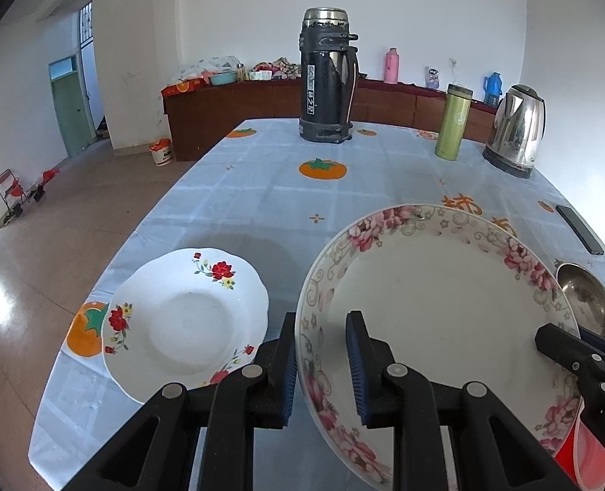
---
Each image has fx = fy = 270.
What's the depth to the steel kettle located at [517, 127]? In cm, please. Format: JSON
{"answer_cm": 46.4}
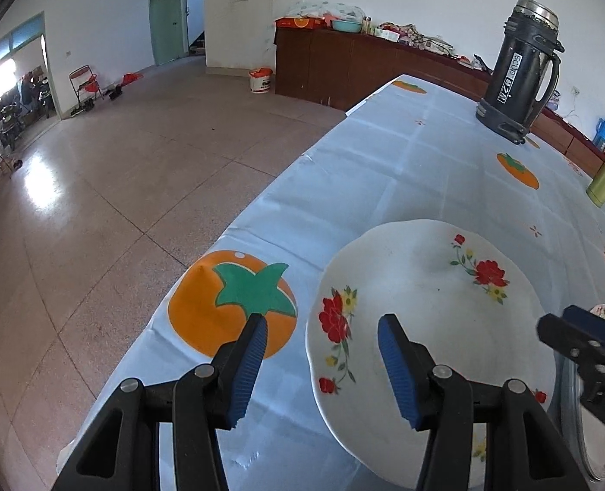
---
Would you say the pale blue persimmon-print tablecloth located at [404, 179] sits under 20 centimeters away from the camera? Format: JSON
{"answer": false}
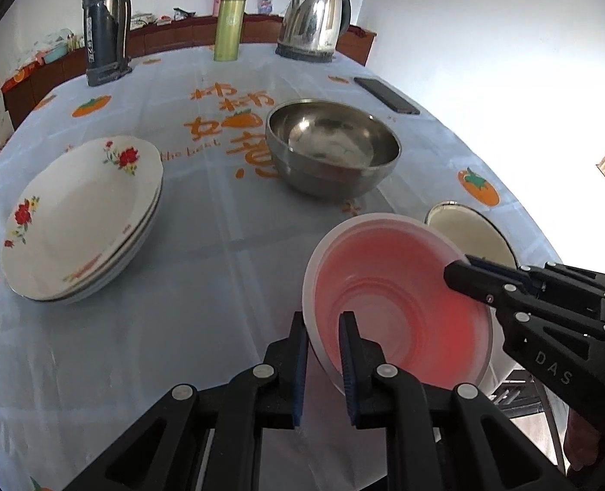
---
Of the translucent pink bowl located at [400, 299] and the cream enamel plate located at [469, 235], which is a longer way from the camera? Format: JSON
{"answer": "cream enamel plate"}
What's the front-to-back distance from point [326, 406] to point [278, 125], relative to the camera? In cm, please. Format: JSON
{"answer_cm": 9.2}
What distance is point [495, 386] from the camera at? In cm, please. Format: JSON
{"answer_cm": 15.7}
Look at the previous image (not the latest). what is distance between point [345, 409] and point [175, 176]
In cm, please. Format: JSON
{"answer_cm": 179.8}
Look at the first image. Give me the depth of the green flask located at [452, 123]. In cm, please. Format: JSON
{"answer_cm": 49.1}
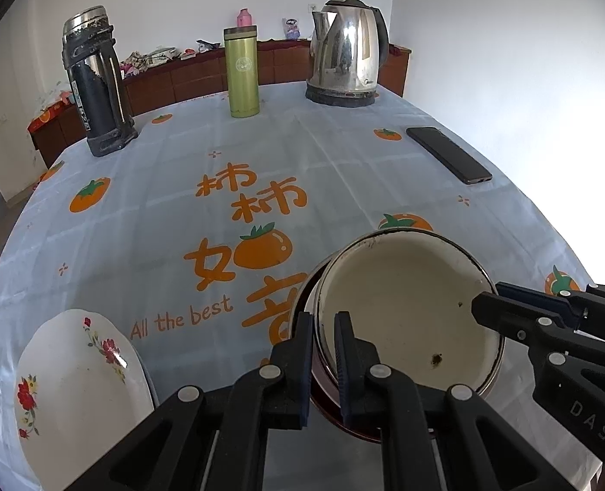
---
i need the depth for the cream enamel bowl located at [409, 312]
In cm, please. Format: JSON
{"answer_cm": 14.9}
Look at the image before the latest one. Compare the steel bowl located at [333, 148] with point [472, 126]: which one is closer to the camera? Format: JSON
{"answer": "steel bowl located at [333, 148]"}
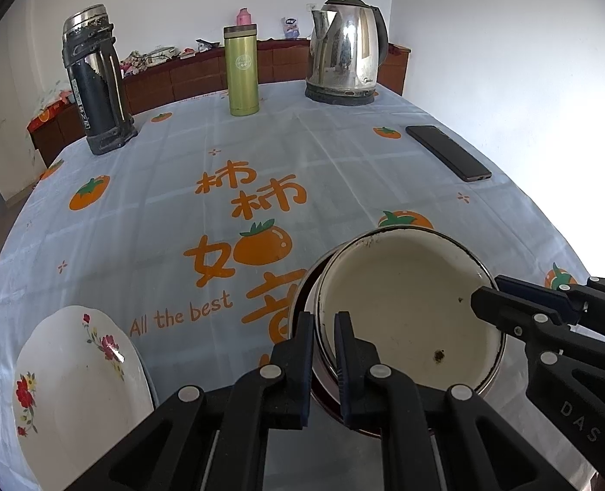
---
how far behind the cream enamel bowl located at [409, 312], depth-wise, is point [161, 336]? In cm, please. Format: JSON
{"answer_cm": 4.1}
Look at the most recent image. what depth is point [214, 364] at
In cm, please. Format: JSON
{"answer_cm": 17.4}
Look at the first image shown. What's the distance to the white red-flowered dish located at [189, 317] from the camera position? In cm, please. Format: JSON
{"answer_cm": 24.6}
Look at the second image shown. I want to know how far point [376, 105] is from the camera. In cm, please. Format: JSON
{"answer_cm": 39.0}
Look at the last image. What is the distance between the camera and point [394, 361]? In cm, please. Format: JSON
{"answer_cm": 13.8}
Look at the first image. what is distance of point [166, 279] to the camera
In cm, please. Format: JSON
{"answer_cm": 26.7}
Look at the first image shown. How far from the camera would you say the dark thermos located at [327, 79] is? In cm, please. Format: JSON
{"answer_cm": 49.7}
